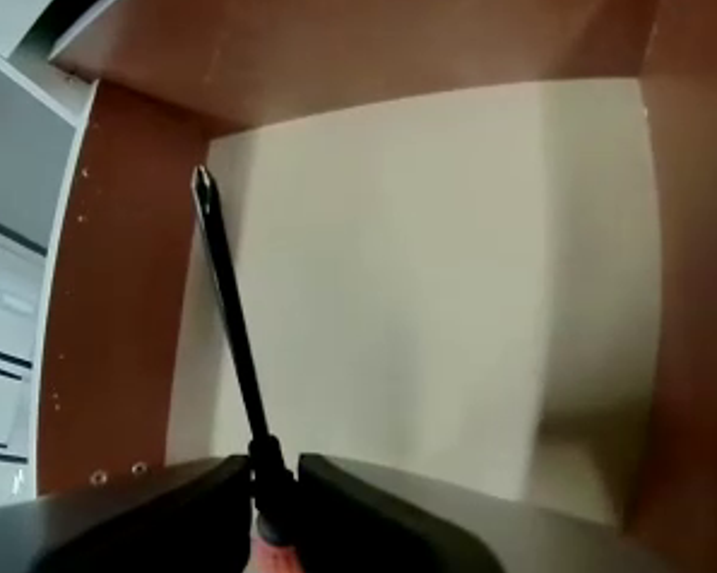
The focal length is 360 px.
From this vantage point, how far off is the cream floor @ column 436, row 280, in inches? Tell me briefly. In camera coordinates, the cream floor @ column 436, row 280 has a depth of 7 in.
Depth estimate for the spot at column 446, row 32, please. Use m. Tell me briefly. The spot at column 446, row 32 appears at a camera distance of 0.13 m.
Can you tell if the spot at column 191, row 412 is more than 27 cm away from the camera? no
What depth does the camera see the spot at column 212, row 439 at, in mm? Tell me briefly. From the viewpoint of this photo, the spot at column 212, row 439 is 197 mm away.
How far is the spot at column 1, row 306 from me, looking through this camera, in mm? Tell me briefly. The spot at column 1, row 306 has a depth from the camera of 663 mm.
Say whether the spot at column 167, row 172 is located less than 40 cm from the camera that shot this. yes
